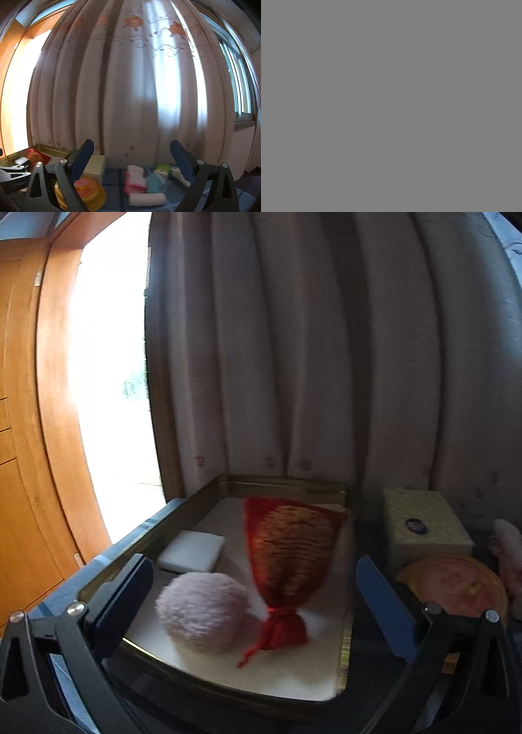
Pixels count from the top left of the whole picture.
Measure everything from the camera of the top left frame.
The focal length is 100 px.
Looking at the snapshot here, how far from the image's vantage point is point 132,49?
1.067 feet

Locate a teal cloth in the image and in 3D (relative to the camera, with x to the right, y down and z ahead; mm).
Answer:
[154, 182], at (60, 185, 211)

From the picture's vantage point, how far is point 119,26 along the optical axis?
326mm

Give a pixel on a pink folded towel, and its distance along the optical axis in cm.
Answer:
[134,179], 21.8 cm

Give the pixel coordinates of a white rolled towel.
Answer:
(146, 199)

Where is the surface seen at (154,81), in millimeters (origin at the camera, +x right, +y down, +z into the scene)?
(84, -112, 347)

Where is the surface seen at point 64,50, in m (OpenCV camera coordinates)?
(-0.259, -0.239, 0.268)

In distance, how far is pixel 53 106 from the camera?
0.280 meters

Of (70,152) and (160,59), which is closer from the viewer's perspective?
(70,152)

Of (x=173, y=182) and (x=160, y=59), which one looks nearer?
(x=173, y=182)

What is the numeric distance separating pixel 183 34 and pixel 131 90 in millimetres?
397

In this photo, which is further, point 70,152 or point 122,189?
point 70,152

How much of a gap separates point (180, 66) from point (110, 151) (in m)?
0.436

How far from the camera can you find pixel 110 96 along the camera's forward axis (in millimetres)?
331

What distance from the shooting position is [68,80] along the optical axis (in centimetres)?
30.4

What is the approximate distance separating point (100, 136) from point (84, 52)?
0.346m

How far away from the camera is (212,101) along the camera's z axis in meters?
0.277

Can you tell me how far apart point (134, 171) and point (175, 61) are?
0.435 meters

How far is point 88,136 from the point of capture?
1.072 feet

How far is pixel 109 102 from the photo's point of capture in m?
0.332

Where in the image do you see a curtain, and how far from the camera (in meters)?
(130,81), 0.331 meters

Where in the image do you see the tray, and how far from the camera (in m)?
[49, 149], 0.303 m
